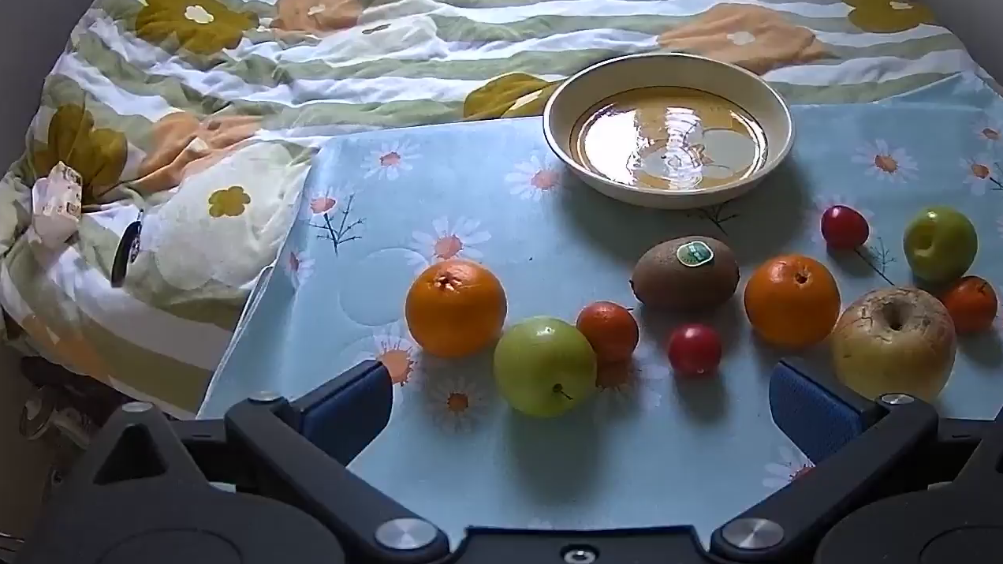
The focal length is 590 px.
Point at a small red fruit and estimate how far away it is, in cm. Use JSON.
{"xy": [691, 345], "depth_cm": 32.0}
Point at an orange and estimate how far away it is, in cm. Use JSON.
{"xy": [455, 305], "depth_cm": 32.7}
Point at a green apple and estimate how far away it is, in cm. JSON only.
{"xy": [542, 359], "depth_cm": 29.8}
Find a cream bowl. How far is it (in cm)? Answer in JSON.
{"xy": [582, 91], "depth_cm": 51.3}
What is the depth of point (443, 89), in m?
0.947
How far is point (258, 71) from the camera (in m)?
1.053
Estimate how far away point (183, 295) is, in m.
0.673
